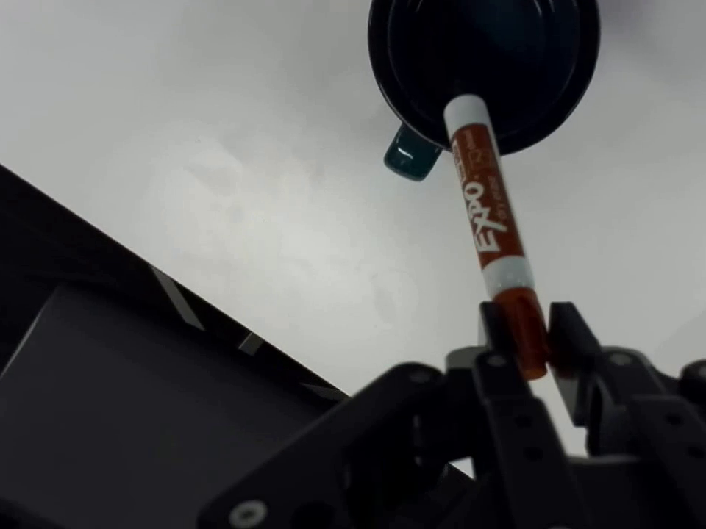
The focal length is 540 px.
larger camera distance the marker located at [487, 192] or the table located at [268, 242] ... The table
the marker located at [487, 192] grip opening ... 15 mm
